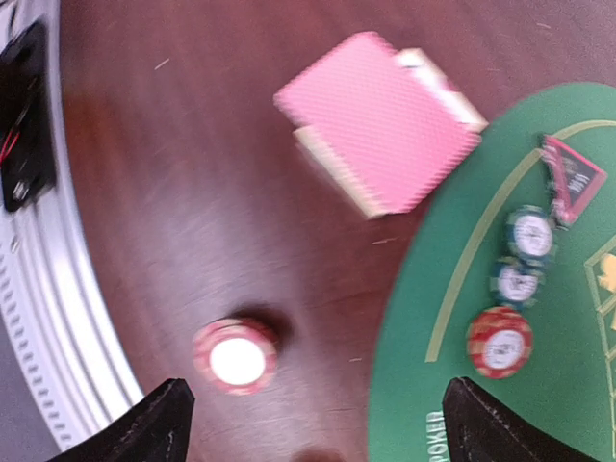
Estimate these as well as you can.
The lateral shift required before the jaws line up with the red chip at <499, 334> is 11.0 centimetres to the right.
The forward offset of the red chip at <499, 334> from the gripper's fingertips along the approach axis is 6.6 centimetres.
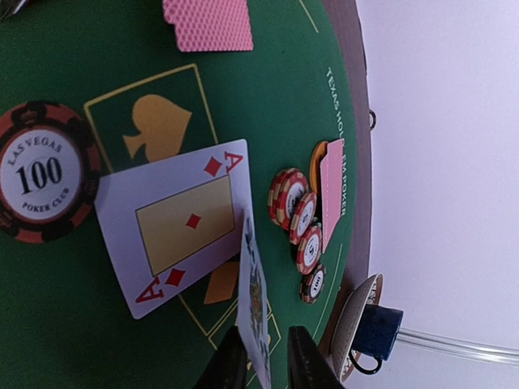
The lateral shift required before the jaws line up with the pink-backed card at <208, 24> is 2.6 centimetres to the left.
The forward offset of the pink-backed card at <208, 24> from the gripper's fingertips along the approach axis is 6.2 centimetres.
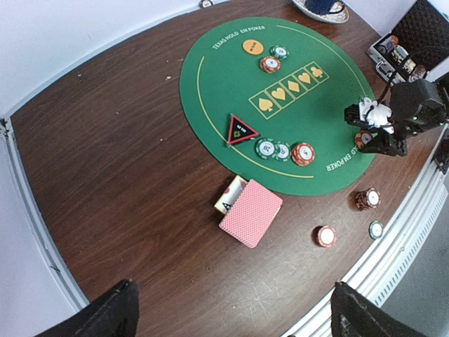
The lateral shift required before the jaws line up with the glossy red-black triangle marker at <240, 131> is 1.4 centimetres to the right.
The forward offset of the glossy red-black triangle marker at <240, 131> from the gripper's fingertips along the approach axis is 35.5 centimetres.
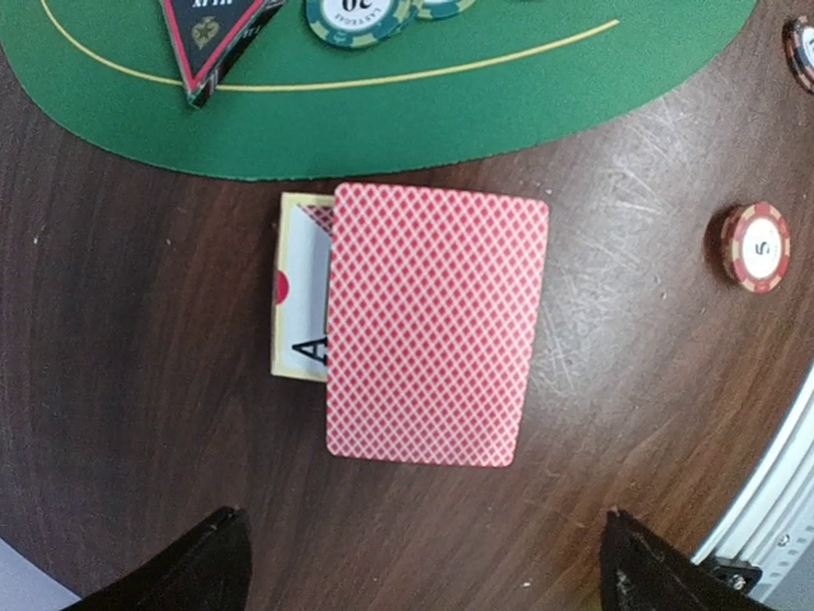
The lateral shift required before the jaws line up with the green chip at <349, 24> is 2.7 centimetres to the left.
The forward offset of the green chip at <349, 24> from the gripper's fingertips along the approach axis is 9.9 centimetres.
